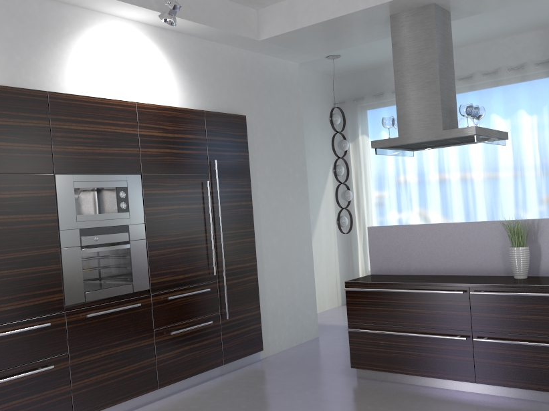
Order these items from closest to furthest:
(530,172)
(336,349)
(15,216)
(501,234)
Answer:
(15,216), (501,234), (336,349), (530,172)

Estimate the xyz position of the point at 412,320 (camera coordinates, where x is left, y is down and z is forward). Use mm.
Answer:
(-1123, 933, 4786)

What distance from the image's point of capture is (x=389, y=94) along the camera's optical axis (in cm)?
854

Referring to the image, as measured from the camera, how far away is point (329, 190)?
889cm

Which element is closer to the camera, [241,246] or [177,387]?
[177,387]

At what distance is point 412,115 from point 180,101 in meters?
2.09

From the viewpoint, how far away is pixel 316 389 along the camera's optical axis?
4909 mm

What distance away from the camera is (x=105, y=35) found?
481cm

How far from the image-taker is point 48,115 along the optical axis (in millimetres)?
4286

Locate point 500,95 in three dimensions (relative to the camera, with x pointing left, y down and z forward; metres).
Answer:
(-2.89, -1.40, 7.60)

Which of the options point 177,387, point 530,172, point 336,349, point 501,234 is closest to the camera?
point 501,234

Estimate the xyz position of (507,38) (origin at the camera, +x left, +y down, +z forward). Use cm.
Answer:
(-297, -213, 762)

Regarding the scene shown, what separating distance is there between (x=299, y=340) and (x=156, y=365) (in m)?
2.12

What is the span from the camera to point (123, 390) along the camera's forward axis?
183 inches

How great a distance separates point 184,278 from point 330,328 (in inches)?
108

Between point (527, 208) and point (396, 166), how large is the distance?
6.18 feet

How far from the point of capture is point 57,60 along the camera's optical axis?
14.6ft

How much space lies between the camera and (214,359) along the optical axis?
5.45 meters

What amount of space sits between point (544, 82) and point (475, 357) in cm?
430

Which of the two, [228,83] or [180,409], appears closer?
[180,409]

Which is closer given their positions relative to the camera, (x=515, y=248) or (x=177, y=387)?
(x=515, y=248)

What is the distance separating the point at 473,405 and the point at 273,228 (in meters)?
2.81

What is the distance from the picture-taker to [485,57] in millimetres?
7797
